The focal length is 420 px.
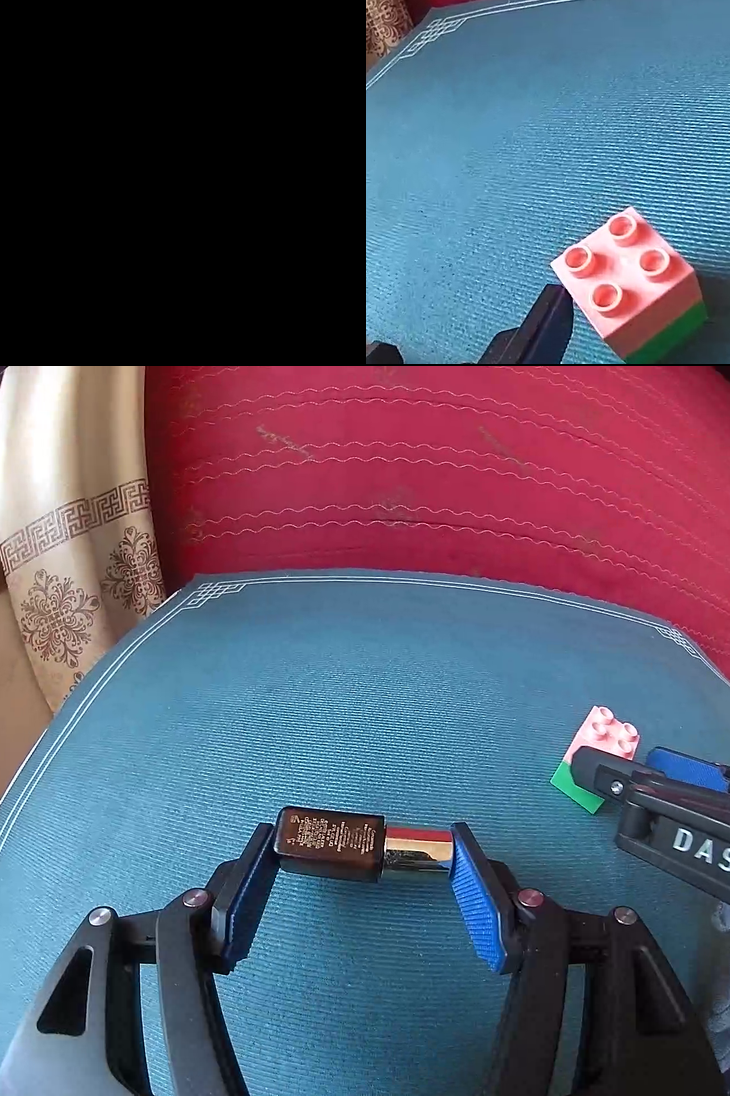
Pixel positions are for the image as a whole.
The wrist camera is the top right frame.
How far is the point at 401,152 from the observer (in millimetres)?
292

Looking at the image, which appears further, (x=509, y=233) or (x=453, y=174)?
(x=453, y=174)

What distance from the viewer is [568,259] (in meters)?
0.12

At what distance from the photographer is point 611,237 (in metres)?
0.12

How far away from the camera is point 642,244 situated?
11.5 cm

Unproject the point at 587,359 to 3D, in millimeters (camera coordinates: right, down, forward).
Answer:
(11, 62, 139)

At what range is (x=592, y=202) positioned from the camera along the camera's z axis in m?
0.19

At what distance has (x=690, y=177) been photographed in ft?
0.58

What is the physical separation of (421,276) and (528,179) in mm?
74

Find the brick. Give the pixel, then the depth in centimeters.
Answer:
[634, 287], 10.8 centimeters

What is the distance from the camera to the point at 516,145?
0.792 ft

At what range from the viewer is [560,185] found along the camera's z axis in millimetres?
205

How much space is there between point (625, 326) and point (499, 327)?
0.07 metres

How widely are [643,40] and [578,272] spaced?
211mm

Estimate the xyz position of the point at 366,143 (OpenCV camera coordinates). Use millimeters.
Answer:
(-156, -31, 329)

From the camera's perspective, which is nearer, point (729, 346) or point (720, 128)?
point (729, 346)

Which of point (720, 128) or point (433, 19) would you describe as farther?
point (433, 19)

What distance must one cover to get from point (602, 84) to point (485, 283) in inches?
5.56
